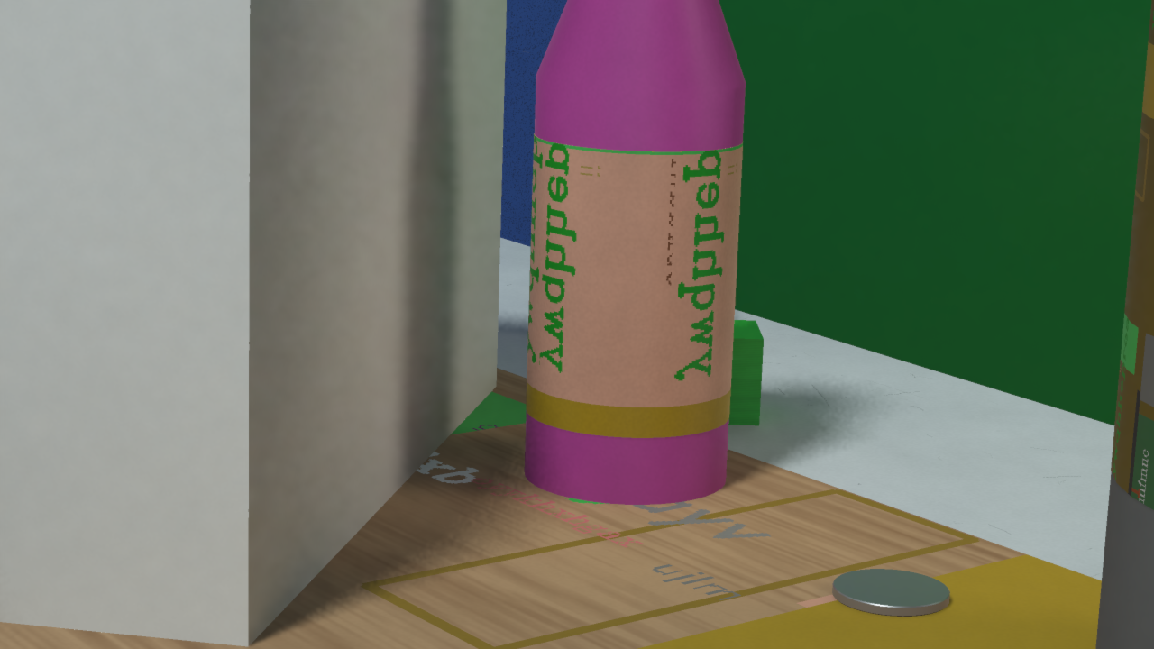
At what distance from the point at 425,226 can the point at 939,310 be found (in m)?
0.484

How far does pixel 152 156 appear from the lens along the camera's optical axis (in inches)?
14.79

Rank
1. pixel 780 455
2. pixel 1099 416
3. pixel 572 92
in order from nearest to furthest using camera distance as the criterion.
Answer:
1. pixel 572 92
2. pixel 780 455
3. pixel 1099 416

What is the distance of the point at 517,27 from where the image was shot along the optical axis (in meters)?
3.469

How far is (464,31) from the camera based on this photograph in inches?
20.45

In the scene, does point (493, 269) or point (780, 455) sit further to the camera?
point (493, 269)

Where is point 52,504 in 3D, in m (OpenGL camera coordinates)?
(-0.092, -0.032, -0.392)

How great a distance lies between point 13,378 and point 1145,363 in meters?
0.192

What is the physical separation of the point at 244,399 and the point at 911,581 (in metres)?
0.137

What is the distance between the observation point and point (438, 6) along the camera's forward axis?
493 millimetres

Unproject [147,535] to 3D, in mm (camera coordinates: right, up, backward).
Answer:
(-75, -37, -390)

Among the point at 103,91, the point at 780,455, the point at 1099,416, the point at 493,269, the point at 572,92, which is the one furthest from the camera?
the point at 1099,416

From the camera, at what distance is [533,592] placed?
424mm

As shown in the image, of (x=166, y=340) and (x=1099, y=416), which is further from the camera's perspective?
(x=1099, y=416)

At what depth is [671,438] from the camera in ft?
1.580

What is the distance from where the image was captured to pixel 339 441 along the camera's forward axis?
0.439 meters

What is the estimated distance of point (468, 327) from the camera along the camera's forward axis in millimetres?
546

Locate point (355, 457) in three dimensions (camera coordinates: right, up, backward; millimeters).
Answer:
(-45, -27, -452)

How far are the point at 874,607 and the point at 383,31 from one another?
0.150 meters

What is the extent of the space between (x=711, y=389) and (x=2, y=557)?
0.161 metres

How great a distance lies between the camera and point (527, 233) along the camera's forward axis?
355.2cm

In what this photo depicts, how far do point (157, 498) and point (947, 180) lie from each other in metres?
0.595
